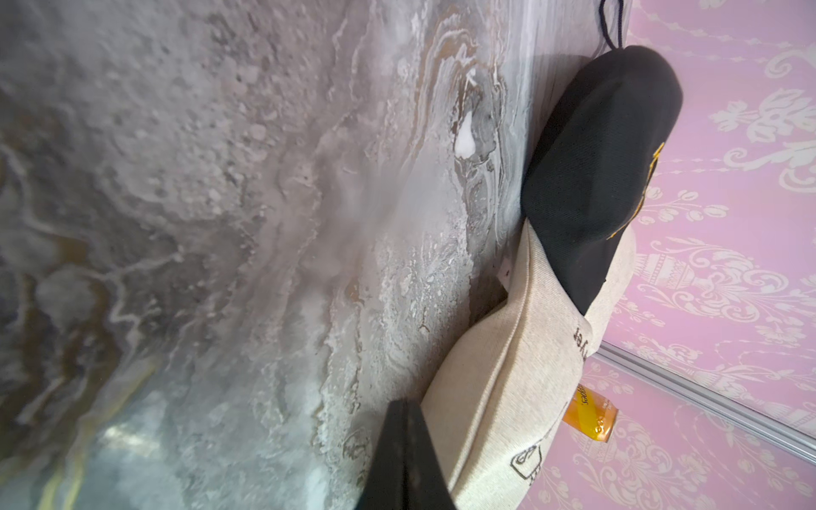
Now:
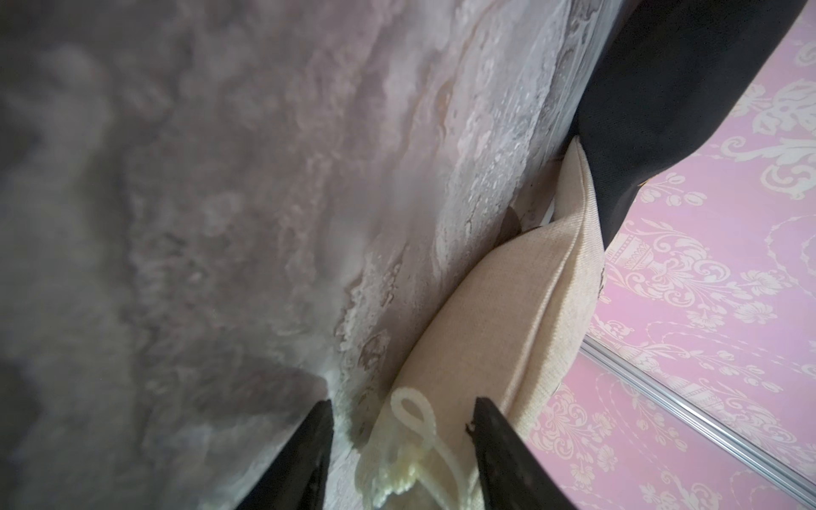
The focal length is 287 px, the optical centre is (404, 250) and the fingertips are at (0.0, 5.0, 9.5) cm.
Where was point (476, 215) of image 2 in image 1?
[428, 319]
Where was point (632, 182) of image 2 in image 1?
[579, 253]
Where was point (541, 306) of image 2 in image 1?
[483, 392]
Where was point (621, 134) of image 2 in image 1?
[555, 217]
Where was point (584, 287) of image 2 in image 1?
[537, 362]
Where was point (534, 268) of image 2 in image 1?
[482, 356]
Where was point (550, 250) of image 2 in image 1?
[495, 338]
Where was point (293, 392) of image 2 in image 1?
[289, 489]
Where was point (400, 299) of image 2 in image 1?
[369, 403]
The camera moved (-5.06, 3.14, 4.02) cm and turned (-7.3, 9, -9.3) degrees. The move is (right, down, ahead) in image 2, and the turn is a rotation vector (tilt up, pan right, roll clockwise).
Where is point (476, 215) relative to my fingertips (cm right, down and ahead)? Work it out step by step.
Same point in image 1: (428, 319)
Lens distortion: small
With the camera's turn undone = (428, 319) rotated by (7.3, -9, 9.3) degrees = (375, 281)
Parallax in x = 375 - 476 = -101 px
Pixels from centre = 375 - 404 = -29 px
Depth = (focal length * move right - pixels from centre * move ahead) / parallax = (287 * (-5.06) - (-29) * 4.02) / (-101) = (-1452.22 - (-116.58)) / (-101) = -1335.64 / (-101) = 13.2 cm
Right of the camera = (x - centre x) * depth / focal length = (476 - 404) * 13.2 / 287 = 3.3 cm
Down from the camera = (y - centre y) * depth / focal length = (215 - 250) * 13.2 / 287 = -1.6 cm
Offset = (right, down, depth) - fingertips = (3.3, -1.6, 13.2) - (0.0, 5.0, 9.5) = (3.3, -6.6, 3.7) cm
Would the fingertips close on that exact spot? no
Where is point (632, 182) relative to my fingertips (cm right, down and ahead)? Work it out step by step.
Same point in image 1: (579, 253)
Lens distortion: small
With the camera's turn undone = (579, 253) rotated by (7.3, -9, 9.3) degrees = (523, 240)
Parallax in x = 523 - 632 = -109 px
Pixels from centre = 523 - 404 = 119 px
Depth = (focal length * move right - pixels from centre * move ahead) / parallax = (287 * (-5.06) - 119 * 4.02) / (-109) = (-1452.22 - 478.38) / (-109) = -1930.6 / (-109) = 17.7 cm
Right of the camera ≈ 14.1 cm
Down from the camera ≈ -3.9 cm
Offset = (right, down, depth) - fingertips = (14.1, -3.9, 17.7) - (0.0, 5.0, 9.5) = (14.1, -8.9, 8.2) cm
Would the fingertips close on that exact spot? no
